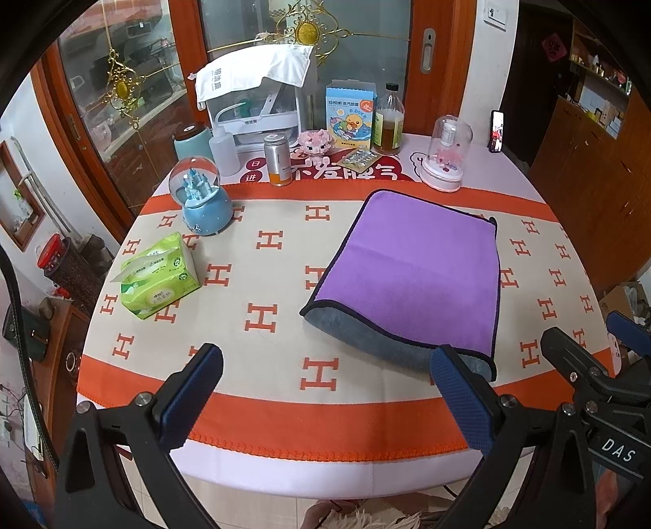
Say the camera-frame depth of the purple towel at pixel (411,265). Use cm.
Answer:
39.7 cm
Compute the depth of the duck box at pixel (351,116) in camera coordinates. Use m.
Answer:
0.547 m
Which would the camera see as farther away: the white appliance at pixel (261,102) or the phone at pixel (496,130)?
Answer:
the phone
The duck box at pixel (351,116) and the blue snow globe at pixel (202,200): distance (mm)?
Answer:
423 mm
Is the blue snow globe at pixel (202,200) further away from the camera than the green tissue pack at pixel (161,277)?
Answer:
yep
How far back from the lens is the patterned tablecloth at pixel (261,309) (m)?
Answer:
0.365 m
